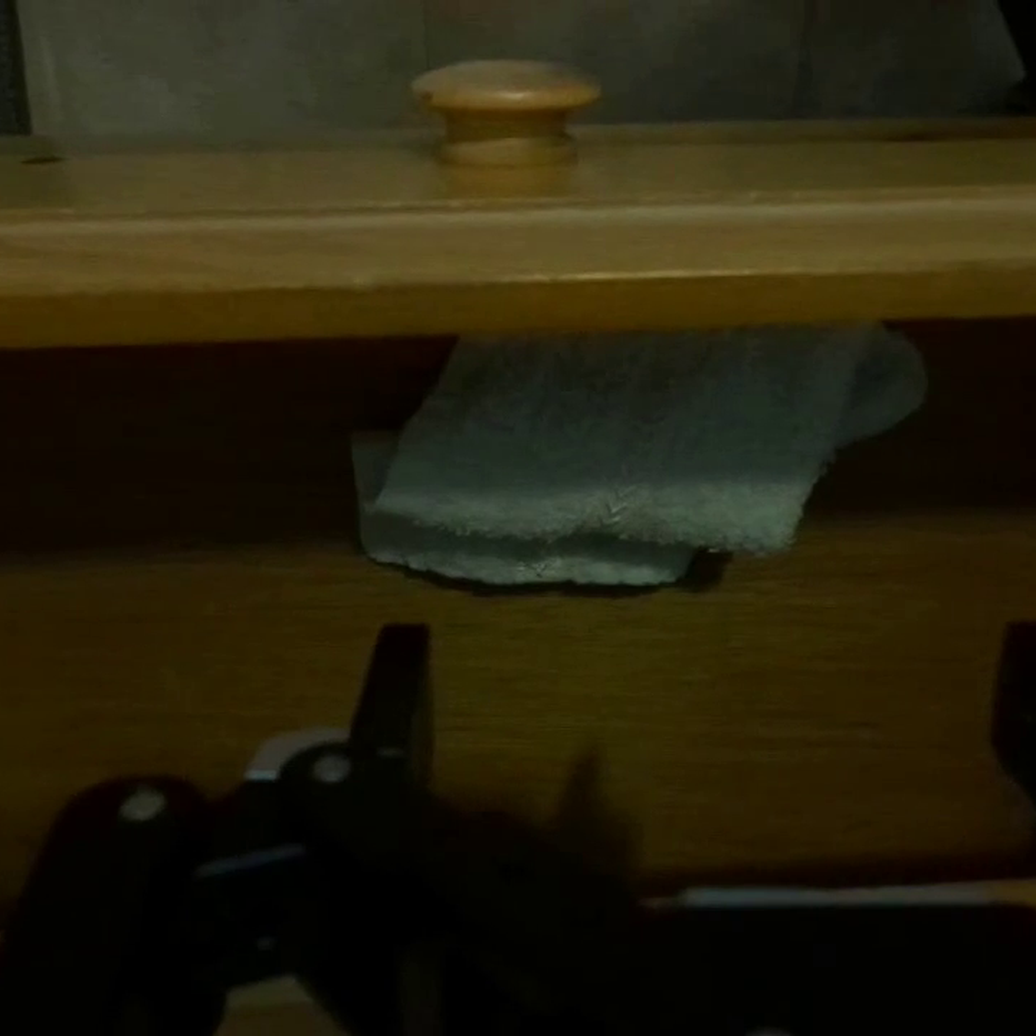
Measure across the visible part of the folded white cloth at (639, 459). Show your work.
True size ≈ 15.0 cm
Opposite edges: (354, 471), (840, 451)
Apparent size = √((840 - 354)² + (471 - 451)²) = 486 px
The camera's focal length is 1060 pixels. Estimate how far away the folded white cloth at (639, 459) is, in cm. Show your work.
Depth = focal length × true size / apparent size = 1060 × 15.0 / 486 = 32.7 cm
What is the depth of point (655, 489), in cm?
32.1
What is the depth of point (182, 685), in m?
0.392
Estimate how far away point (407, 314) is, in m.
0.196
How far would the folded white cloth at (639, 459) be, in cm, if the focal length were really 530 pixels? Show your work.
Depth = focal length × true size / apparent size = 530 × 15.0 / 486 = 16.4 cm
